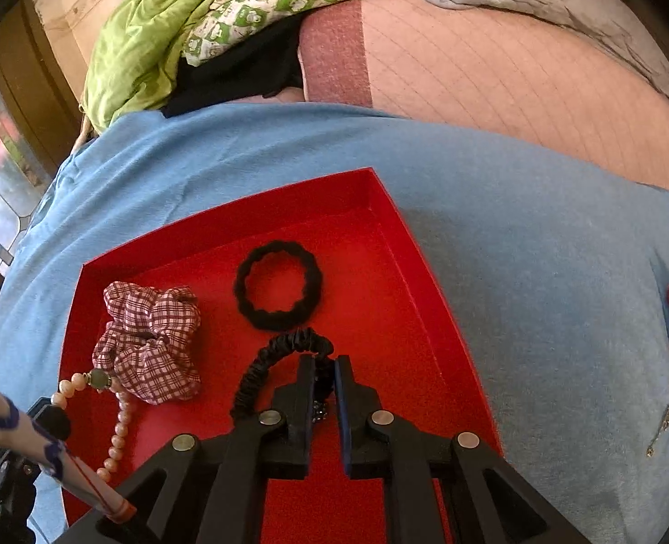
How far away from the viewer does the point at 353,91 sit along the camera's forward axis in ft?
1.021

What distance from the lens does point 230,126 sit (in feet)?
0.968

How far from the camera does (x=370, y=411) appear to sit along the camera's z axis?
8.2 centimetres

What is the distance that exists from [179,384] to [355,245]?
5.17 inches

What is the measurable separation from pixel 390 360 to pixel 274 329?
64 mm

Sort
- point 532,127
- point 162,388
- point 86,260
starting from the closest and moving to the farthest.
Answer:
point 162,388, point 86,260, point 532,127

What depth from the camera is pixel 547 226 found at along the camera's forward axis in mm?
175

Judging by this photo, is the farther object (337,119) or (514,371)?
(337,119)

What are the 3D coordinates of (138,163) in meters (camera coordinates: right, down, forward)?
(-0.238, -0.139, 0.261)

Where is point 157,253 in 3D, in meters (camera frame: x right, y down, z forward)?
(-0.129, -0.015, 0.174)

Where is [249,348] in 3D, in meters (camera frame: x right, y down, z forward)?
(-0.047, 0.042, 0.144)

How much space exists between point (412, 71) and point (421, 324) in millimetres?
308

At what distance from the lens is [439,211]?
0.631ft

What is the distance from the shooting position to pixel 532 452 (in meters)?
0.095

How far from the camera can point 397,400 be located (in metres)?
0.122

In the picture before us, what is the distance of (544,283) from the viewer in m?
0.148

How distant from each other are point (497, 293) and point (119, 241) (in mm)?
321

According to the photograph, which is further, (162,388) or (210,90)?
(210,90)

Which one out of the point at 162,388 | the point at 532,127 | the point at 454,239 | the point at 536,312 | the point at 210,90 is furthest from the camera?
the point at 210,90

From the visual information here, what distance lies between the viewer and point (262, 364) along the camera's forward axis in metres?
0.130

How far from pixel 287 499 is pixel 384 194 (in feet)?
0.557

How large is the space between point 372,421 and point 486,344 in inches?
3.71

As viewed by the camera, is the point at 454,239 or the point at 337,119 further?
the point at 337,119
